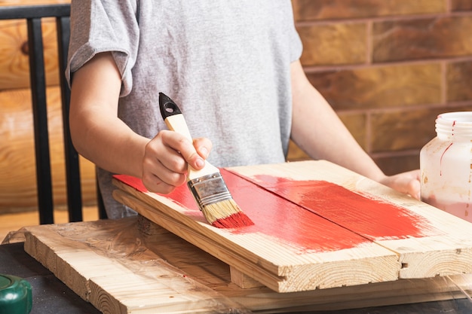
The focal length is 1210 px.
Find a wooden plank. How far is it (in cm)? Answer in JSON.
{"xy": [270, 248], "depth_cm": 143.7}
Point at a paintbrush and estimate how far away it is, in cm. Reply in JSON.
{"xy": [204, 178], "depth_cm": 154.6}
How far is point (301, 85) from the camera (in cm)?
219.8
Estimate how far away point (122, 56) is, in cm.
187.5
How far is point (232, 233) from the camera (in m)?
1.50
